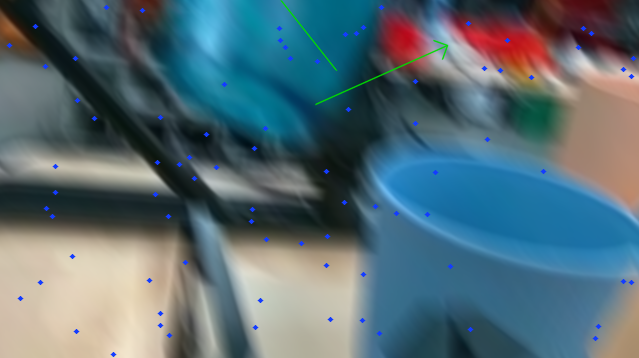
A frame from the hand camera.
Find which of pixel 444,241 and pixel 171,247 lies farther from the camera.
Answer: Pixel 171,247.
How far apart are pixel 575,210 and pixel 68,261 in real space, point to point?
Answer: 496 millimeters.
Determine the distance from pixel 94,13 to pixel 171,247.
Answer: 1733 millimeters.
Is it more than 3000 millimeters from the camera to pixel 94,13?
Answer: No.
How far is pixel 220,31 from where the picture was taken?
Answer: 246 millimeters.
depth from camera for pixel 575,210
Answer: 206 millimeters.
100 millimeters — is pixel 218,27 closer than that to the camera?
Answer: No.
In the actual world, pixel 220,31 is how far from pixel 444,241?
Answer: 132 millimeters.
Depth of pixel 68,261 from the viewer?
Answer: 594 millimeters.
